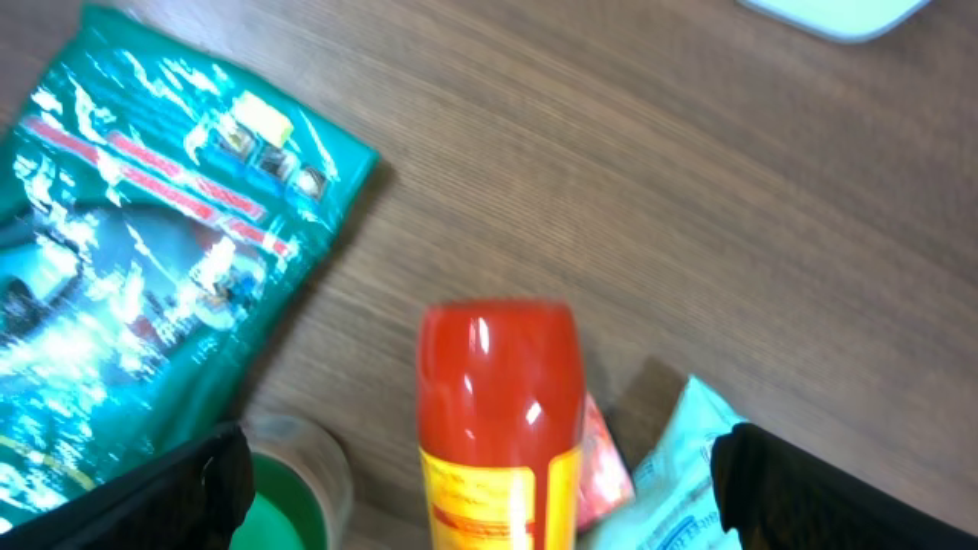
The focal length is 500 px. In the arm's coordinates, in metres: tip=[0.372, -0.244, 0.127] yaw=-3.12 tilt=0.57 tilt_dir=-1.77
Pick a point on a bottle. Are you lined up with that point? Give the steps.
Bottle: pixel (500, 372)
Where the gripper would land: (459, 401)
Error right in the image ≈ 0.012 m
Error up in the image ≈ 0.010 m
Image right, in the arm's axes = (cos(yaw), sin(yaw)) = (cos(-3.12), sin(-3.12)) = (-1.000, -0.022)
Image up, in the arm's axes = (-sin(yaw), cos(yaw)) = (0.022, -1.000)
Move = error right · image right + error up · image up = 0.012 · (-1.000, -0.022) + 0.010 · (0.022, -1.000) = (-0.012, -0.010) m
New position = tip + move = (0.372, -0.244) + (-0.012, -0.010) = (0.360, -0.254) m
Length of the move = √((-0.012)² + (-0.010)²) = 0.016 m
Lined up (within 0.02 m)? 0.016 < 0.02, so yes
